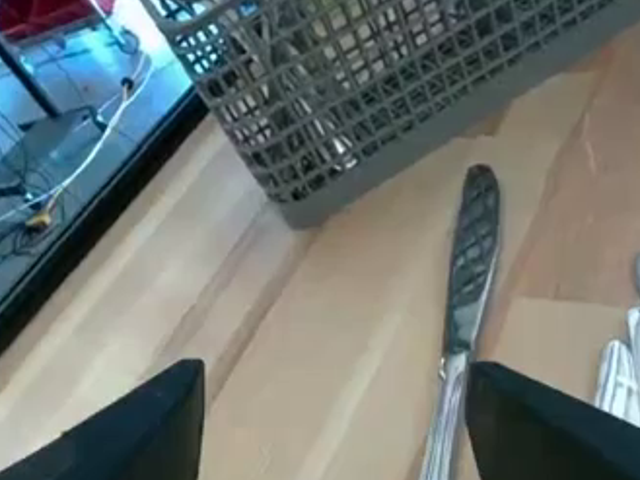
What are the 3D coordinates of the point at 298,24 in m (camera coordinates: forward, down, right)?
(0.312, -0.104, -0.011)

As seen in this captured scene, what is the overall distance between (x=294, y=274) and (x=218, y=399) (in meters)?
0.083

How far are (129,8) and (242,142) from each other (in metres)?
3.504

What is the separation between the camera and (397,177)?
1.227ft

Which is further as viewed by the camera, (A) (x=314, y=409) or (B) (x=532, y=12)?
(B) (x=532, y=12)

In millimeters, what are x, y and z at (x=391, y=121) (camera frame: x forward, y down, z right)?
(357, -65, 38)

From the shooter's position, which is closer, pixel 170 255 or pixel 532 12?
pixel 532 12

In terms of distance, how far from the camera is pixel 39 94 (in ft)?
9.657

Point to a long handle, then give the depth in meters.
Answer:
(463, 319), 0.274 meters

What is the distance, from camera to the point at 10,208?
2.524 meters

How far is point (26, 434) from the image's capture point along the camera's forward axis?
0.341m

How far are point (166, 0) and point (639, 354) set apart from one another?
0.272 metres

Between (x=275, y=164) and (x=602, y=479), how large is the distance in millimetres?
295

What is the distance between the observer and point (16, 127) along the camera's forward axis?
300.0 centimetres

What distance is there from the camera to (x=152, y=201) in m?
0.490

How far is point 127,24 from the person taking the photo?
347.8cm

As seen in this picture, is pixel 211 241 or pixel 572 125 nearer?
pixel 572 125

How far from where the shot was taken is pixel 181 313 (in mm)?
365
